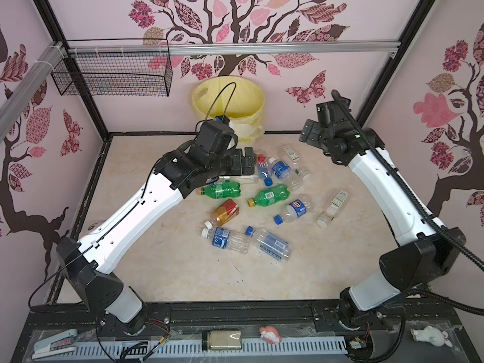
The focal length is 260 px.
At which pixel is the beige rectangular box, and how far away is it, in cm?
(218, 340), 69.0 cm
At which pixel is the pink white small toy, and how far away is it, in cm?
(270, 333), 68.4 cm
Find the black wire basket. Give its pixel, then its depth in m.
(138, 62), 0.943 m
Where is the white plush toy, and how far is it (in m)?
(432, 335), 0.705 m
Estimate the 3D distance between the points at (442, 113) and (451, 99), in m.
0.05
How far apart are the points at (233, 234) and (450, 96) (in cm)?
77.5
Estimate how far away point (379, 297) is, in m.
0.56
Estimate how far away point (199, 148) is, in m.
0.52
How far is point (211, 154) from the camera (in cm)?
52.9
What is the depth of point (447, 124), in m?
0.78
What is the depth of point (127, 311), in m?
0.60
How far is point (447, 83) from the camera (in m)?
0.78
